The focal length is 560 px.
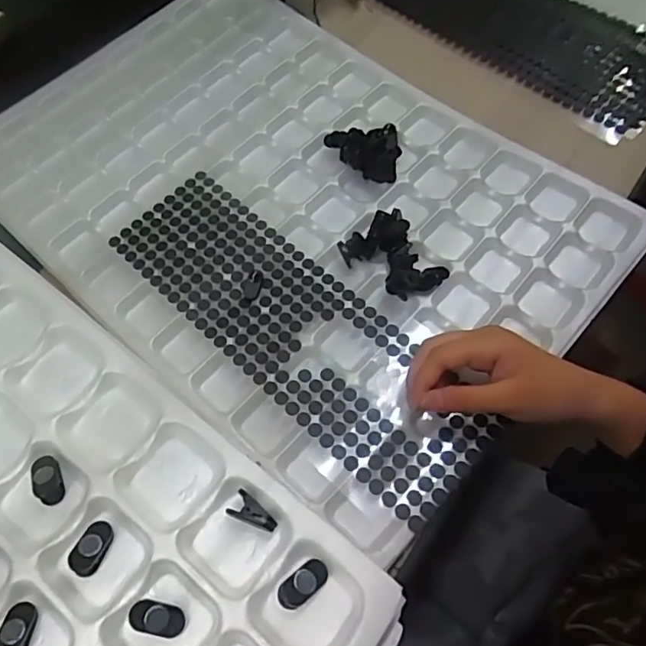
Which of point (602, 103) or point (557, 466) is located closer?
point (557, 466)

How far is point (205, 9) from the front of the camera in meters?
0.569

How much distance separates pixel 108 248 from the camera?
0.453m

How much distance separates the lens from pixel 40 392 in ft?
0.933

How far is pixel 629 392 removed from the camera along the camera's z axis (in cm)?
37.2

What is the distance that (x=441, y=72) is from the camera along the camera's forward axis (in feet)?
1.956

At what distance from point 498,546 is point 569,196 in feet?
1.054

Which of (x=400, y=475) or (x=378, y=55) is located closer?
(x=400, y=475)

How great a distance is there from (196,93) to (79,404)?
36.4 cm

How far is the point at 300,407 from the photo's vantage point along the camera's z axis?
392 millimetres

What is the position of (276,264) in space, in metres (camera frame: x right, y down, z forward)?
(-0.037, -0.047, 0.446)

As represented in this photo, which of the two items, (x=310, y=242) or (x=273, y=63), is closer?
(x=310, y=242)

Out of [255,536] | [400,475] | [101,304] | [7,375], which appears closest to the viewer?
[255,536]

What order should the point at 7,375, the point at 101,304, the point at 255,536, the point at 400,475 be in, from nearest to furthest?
1. the point at 255,536
2. the point at 7,375
3. the point at 400,475
4. the point at 101,304

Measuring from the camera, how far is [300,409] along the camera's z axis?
39.0 cm

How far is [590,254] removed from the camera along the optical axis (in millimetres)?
448

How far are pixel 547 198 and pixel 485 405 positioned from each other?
0.708 ft

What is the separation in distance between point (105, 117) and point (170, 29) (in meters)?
0.117

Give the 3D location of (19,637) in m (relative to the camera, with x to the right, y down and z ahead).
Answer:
(-0.127, 0.132, 0.231)

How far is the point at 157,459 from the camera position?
0.891 feet

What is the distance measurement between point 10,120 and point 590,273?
52.6cm

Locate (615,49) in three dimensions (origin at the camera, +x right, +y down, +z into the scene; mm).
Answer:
(287, -270, 563)

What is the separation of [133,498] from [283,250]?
0.245 meters
